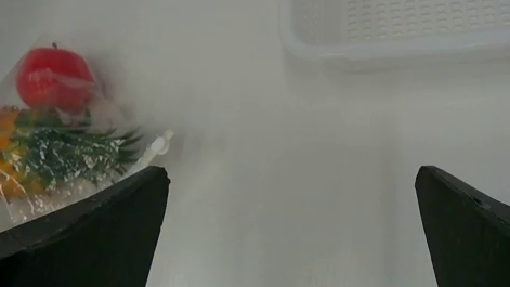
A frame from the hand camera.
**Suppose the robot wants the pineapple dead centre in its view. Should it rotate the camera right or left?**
left

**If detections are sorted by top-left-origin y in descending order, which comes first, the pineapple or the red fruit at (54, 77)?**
the pineapple

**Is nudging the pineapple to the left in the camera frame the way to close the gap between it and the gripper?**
no

